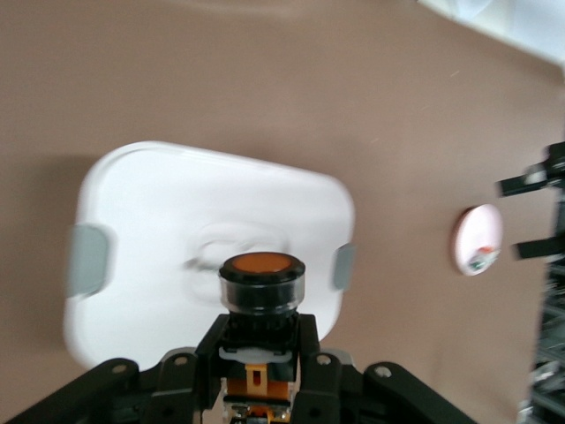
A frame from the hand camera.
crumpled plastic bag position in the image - Not in this picture.
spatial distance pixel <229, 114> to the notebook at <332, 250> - Not in view.
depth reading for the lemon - Lemon not visible.
